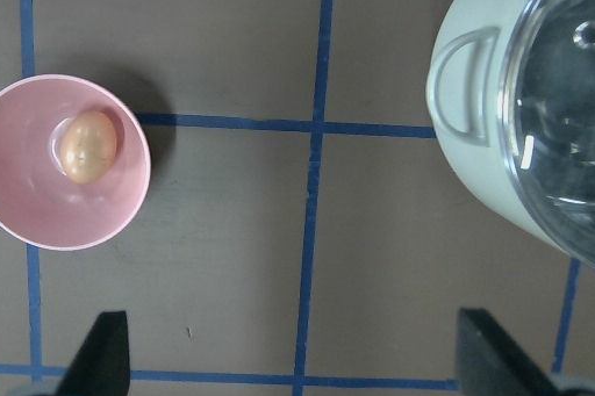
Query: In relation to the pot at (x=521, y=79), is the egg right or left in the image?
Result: left
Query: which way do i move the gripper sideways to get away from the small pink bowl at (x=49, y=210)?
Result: right
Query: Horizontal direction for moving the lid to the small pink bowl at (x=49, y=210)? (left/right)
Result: left
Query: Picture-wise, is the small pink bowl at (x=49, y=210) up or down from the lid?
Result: down
